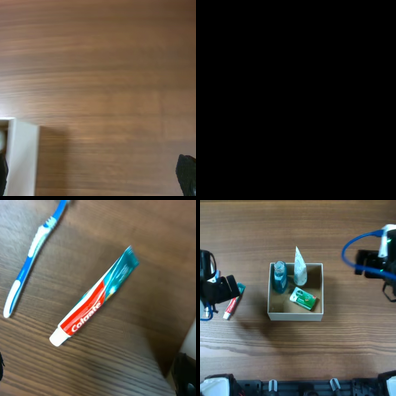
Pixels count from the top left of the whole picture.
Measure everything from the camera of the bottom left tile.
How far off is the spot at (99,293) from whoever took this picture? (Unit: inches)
8.0 in
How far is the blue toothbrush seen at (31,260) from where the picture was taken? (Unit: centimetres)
20.0 cm
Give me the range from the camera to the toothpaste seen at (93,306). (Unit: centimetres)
20.3 cm
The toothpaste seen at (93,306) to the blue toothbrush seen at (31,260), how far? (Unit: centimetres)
8.9 cm
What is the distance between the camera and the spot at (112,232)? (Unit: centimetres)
21.3 cm
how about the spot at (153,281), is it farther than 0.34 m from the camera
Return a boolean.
False
